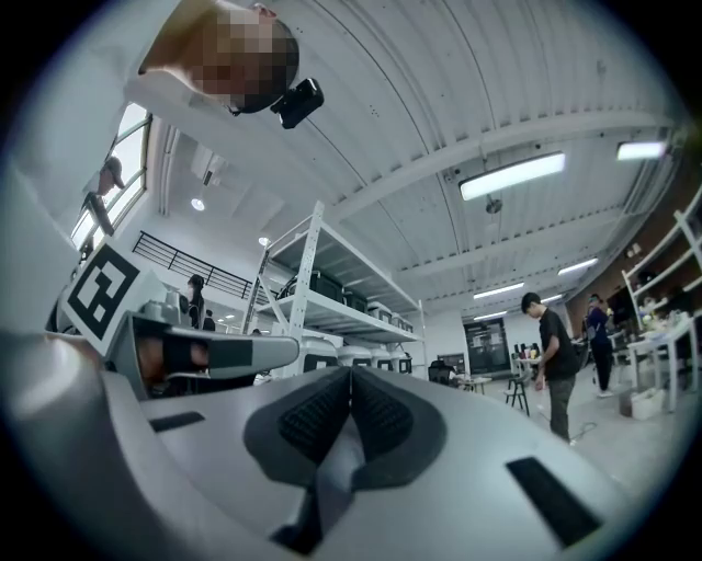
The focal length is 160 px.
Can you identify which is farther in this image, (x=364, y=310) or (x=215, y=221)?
(x=215, y=221)

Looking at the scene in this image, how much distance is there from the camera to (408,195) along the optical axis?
1788mm

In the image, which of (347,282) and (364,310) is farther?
(347,282)

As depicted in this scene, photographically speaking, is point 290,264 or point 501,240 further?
point 501,240

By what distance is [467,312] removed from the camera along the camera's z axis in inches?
180.10

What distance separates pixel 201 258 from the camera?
443.8cm

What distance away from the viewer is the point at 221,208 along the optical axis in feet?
13.177

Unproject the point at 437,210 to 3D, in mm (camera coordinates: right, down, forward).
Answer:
(1109, -907, 1938)

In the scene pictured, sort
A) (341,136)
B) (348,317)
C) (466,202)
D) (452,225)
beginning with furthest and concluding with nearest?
(452,225)
(466,202)
(341,136)
(348,317)

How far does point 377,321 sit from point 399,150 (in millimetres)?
1582

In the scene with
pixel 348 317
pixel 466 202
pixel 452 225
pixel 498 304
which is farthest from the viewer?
pixel 498 304

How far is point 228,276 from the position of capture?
533.9cm

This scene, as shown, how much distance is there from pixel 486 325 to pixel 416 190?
499.4 centimetres

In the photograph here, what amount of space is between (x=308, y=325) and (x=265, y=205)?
358.9cm

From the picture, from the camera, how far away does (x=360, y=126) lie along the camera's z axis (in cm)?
115.4

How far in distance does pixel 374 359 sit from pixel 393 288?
0.692 meters

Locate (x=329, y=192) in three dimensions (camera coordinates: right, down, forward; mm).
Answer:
(-265, -1036, 1807)

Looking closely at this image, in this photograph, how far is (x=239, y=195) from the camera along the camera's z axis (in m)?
3.609

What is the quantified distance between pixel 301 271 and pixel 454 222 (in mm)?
2295

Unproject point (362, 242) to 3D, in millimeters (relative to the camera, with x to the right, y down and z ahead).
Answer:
(159, -578, 2507)

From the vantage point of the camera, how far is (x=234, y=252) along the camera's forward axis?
201.32 inches

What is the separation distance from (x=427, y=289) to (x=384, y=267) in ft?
5.566

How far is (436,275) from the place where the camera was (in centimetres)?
333.8
